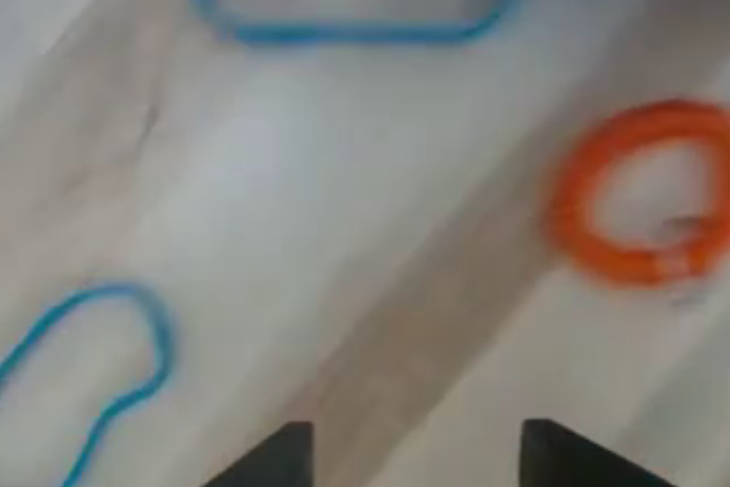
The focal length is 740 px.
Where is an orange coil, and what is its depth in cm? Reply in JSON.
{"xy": [678, 121], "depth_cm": 18.5}
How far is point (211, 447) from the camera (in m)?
0.191
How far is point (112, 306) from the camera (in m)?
0.185
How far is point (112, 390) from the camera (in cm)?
18.8
